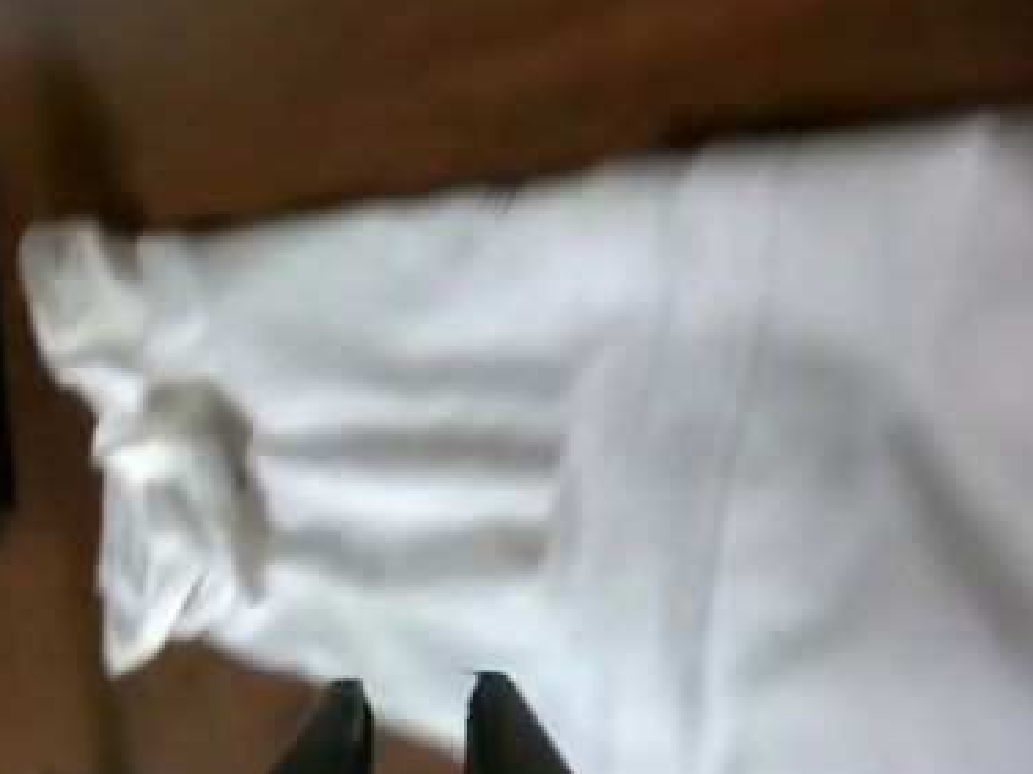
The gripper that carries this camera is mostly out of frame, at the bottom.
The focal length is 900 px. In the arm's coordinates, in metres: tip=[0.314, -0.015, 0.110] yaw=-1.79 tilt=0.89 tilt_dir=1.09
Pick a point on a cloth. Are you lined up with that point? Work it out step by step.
Cloth: at (787, 481)
Spot straight below the gripper: (902, 517)
Gap right in the image ≈ -0.024 m
Gap up in the image ≈ 0.002 m
Image right, in the arm's axes = (cos(yaw), sin(yaw)) = (cos(-1.79), sin(-1.79)) = (-0.217, -0.976)
Image up, in the arm's axes = (-sin(yaw), cos(yaw)) = (0.976, -0.217)
Move = gap right × image right + gap up × image up = -0.024 × (-0.217, -0.976) + 0.002 × (0.976, -0.217) = (0.007, 0.023) m
New position = tip + move = (0.314, -0.015) + (0.007, 0.023) = (0.321, 0.008) m
Distance to move = √(0.007² + 0.023²) = 0.024 m
Lined up (within 0.02 m)? 0.024 ≥ 0.02, so no
